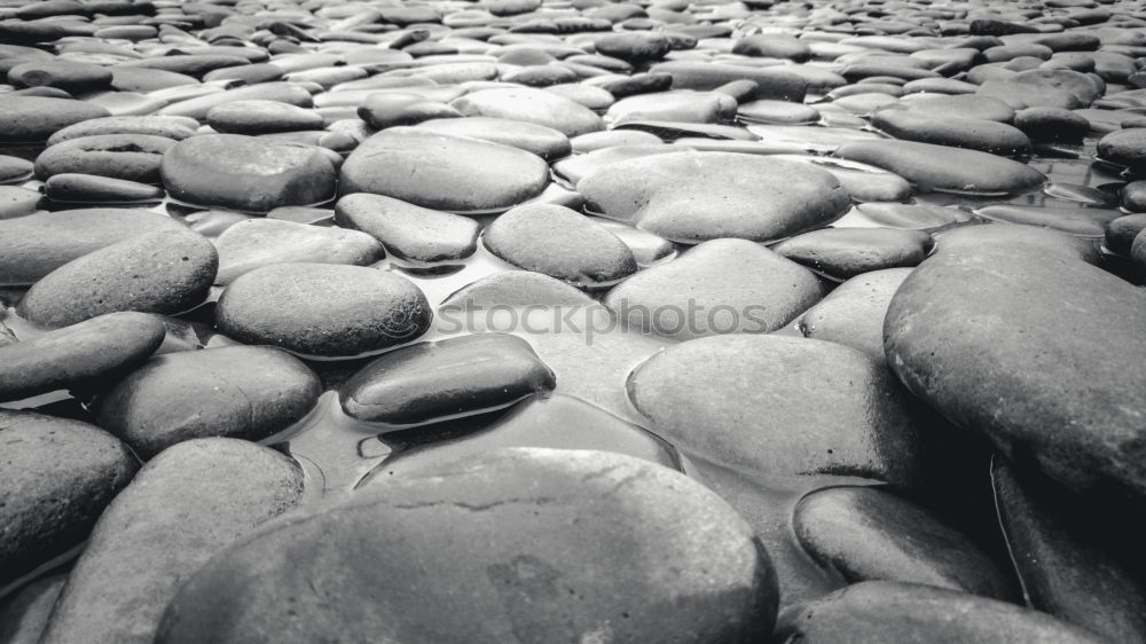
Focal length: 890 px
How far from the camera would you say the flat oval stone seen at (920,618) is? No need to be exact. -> 12 in
